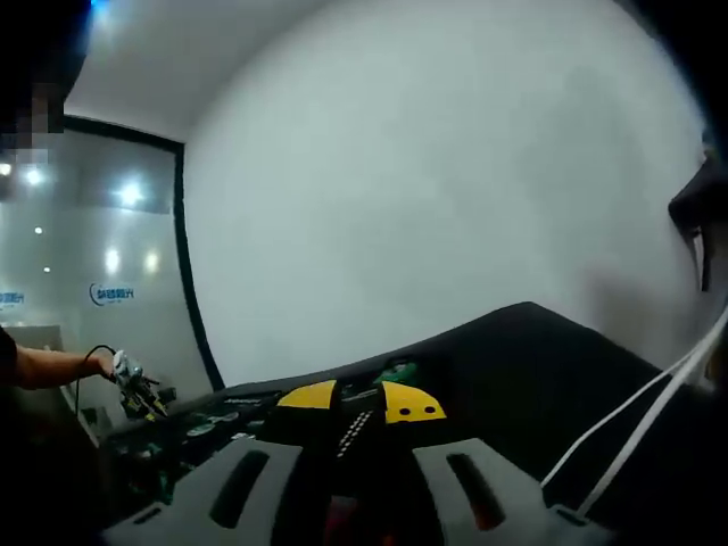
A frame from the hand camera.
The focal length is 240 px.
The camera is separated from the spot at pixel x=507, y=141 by 0.469 m.
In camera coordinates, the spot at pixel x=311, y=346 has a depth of 0.719 m.
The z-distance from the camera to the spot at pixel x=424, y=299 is 0.581 m.
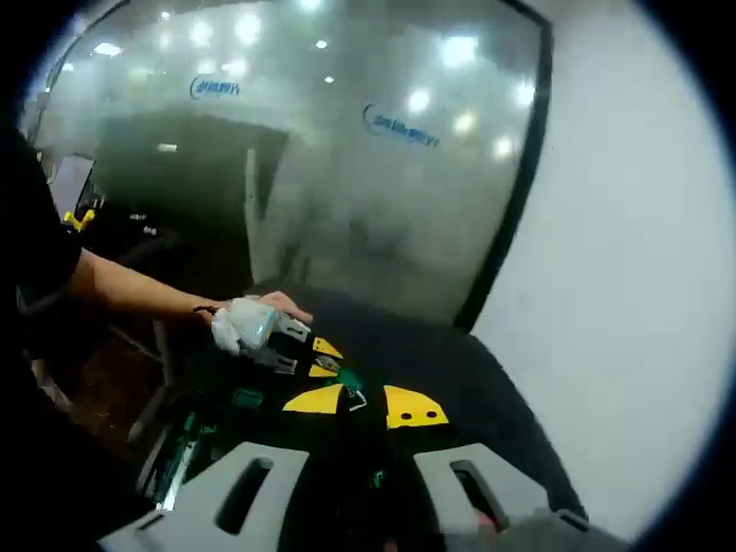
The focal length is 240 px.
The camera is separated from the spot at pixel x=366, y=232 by 0.710 m.
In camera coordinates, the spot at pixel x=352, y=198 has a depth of 0.672 m.
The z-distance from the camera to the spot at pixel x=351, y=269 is 0.750 m.
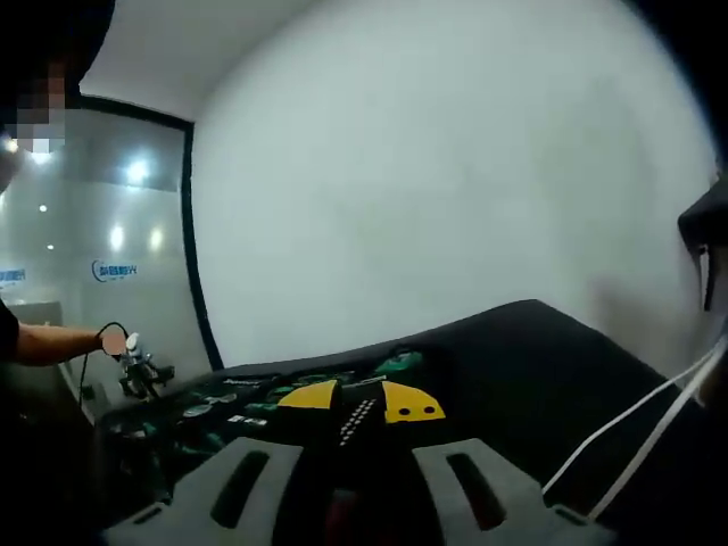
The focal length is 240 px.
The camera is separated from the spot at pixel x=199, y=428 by 0.196 m.
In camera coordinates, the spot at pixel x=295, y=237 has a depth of 0.735 m.
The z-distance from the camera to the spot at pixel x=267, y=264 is 0.791 m.
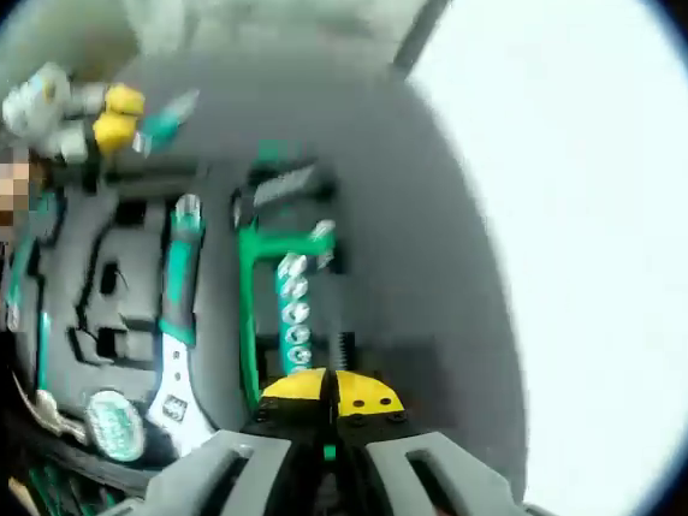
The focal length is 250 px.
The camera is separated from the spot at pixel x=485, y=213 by 0.360 m.
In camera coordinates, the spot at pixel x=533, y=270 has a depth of 0.302 m.
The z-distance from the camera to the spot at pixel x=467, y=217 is 0.336 m.
